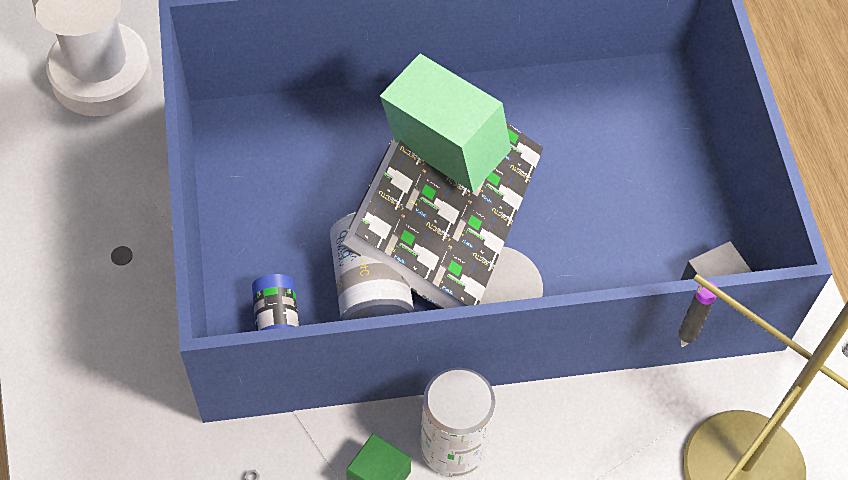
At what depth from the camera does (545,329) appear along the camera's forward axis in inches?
49.82

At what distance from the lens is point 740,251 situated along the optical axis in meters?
1.45

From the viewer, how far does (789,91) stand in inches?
104.59

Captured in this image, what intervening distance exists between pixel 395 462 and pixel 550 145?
1.402ft

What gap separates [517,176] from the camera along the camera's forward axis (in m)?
1.44

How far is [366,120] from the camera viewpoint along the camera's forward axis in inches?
59.89

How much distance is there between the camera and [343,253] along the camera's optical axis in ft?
4.48

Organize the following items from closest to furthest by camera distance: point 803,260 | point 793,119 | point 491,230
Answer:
point 803,260, point 491,230, point 793,119

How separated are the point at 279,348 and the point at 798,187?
1.696 feet

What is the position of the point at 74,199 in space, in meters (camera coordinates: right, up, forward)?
(-0.379, 0.044, 1.465)

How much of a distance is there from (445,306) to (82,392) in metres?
0.38

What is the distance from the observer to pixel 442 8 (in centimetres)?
144.8

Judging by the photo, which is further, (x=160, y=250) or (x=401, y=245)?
(x=160, y=250)

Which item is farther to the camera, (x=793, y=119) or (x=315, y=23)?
(x=793, y=119)

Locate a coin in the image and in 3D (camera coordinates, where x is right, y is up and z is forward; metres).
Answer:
(121,255), at (-0.320, -0.016, 1.430)

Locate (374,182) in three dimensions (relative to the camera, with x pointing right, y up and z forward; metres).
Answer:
(-0.051, 0.059, 1.378)

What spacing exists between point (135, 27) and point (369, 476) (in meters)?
0.63

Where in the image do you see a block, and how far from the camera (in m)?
(447, 122), 1.295 m

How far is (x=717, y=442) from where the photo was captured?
4.366ft
